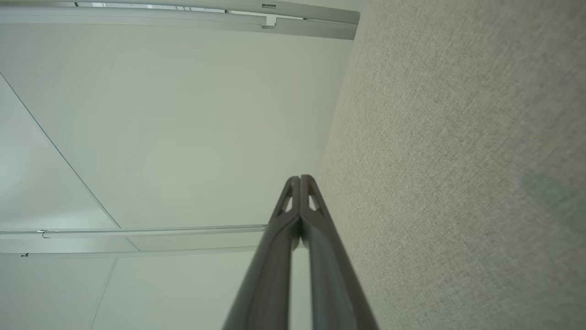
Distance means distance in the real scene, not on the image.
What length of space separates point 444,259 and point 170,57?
770 mm

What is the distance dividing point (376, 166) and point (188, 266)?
120.6 centimetres

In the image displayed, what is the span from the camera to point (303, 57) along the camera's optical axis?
670 mm

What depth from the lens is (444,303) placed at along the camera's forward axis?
0.161 meters

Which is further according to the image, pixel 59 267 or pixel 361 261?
pixel 59 267

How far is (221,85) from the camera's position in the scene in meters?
0.716

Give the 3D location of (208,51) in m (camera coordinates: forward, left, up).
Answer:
(0.645, 0.241, 0.321)

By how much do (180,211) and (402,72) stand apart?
1154 mm

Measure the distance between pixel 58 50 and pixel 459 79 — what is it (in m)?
0.929

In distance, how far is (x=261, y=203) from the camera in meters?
1.149

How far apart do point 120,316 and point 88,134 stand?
0.785 meters

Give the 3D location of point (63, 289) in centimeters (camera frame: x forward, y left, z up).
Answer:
(99.9, 108.0, -60.0)

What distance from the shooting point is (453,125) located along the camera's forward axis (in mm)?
151

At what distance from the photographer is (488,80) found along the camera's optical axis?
0.126m

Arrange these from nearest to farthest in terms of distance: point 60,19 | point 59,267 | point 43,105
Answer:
point 60,19
point 43,105
point 59,267

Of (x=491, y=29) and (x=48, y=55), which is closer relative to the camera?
(x=491, y=29)

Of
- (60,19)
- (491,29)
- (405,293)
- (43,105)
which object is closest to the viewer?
(491,29)

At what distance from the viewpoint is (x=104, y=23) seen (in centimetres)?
56.8

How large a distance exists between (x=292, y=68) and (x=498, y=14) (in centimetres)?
61.9

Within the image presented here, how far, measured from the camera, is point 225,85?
0.717m

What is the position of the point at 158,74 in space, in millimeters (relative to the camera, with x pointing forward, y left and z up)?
(676, 407, 267)

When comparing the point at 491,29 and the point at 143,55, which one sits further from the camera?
the point at 143,55

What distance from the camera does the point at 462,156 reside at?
14.5cm
